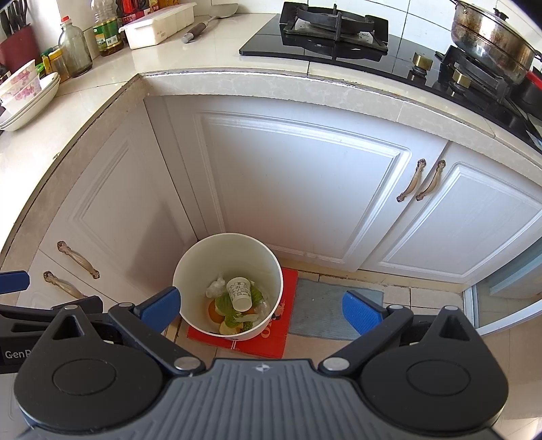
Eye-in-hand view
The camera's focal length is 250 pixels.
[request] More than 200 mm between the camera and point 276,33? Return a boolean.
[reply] true
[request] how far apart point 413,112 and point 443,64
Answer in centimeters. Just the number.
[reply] 36.0
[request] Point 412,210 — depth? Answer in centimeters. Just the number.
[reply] 57.9
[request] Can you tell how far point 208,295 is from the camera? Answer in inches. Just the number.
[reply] 28.3
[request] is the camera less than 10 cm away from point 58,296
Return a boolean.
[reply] false
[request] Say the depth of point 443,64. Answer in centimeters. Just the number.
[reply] 42.1
